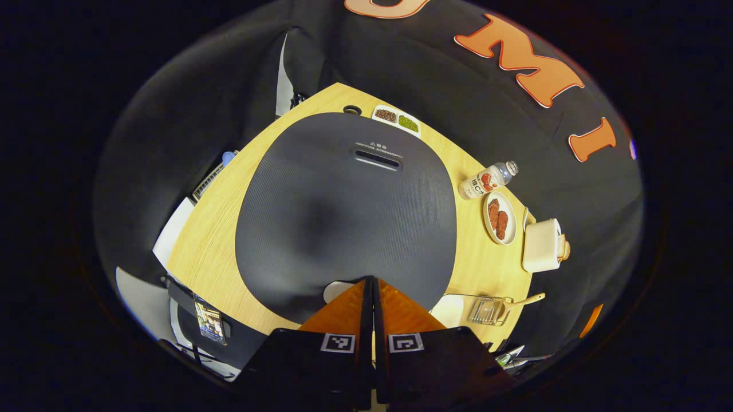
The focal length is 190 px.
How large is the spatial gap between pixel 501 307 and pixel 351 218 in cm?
46.8

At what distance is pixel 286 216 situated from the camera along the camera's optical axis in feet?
0.446

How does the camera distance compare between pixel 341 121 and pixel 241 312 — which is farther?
pixel 241 312

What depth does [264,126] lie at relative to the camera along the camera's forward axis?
2.885ft

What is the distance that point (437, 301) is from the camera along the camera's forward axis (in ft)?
0.508

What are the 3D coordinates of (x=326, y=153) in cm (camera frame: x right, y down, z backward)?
(-3.8, -6.0, -16.2)

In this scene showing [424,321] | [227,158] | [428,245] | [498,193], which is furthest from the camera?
[227,158]

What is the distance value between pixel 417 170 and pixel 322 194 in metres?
0.105

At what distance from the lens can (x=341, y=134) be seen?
173 millimetres

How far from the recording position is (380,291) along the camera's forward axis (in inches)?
4.79

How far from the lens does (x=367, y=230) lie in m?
0.153

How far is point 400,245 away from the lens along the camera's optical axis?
15.8 cm

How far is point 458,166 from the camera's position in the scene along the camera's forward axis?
1.760 ft

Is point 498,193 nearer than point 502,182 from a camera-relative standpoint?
No

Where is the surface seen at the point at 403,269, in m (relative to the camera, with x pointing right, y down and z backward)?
(0.033, 0.061, -0.153)

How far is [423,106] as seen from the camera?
523 mm

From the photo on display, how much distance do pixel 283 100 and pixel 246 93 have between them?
321 mm

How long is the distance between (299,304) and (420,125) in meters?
0.613

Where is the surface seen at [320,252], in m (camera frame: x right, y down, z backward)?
(-0.036, 0.038, -0.137)

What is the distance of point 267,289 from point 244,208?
0.253 feet

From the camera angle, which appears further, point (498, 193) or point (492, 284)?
point (498, 193)

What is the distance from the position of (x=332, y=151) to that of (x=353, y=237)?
3.62 inches

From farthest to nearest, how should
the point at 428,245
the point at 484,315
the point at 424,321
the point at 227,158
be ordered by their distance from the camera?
the point at 227,158
the point at 484,315
the point at 428,245
the point at 424,321
